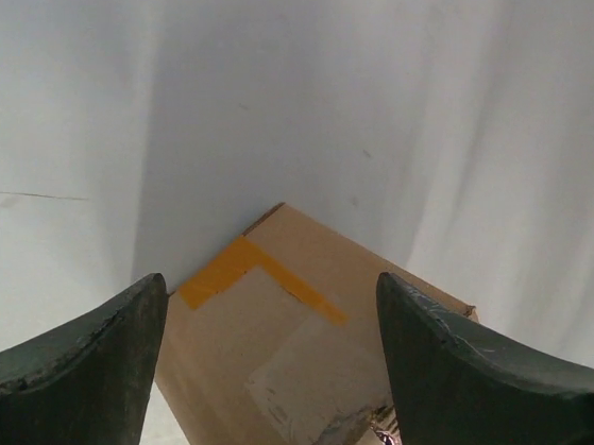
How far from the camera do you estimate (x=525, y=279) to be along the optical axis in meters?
0.44

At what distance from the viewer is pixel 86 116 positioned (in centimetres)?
17.6

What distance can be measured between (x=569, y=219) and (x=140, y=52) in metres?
0.44

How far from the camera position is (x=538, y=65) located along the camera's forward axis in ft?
1.15

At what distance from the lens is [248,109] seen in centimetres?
21.7

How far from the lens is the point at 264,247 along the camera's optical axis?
0.718ft

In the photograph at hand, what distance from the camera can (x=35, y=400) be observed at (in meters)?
0.07

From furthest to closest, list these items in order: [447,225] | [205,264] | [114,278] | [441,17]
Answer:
[447,225], [441,17], [205,264], [114,278]

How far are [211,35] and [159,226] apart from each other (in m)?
0.09

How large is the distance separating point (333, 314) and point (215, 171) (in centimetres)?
8.8

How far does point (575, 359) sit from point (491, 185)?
0.37m

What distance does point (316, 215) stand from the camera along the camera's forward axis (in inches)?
10.26

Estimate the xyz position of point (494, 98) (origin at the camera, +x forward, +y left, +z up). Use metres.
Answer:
(0.330, -0.140, 0.088)

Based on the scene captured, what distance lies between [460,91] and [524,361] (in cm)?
26.2

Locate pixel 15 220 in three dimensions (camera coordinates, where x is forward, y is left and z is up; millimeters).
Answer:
(171, 109, 1)

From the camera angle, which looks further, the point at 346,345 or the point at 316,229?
the point at 316,229

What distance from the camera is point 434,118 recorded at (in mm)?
297

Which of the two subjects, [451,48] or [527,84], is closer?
[451,48]

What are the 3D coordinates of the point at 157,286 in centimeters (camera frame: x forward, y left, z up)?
(13.9, 4.3, -2.0)

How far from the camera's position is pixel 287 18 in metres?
0.22

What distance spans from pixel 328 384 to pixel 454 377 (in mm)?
78

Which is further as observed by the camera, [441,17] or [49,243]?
[441,17]

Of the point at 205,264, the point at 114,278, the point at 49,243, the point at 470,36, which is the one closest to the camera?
the point at 49,243
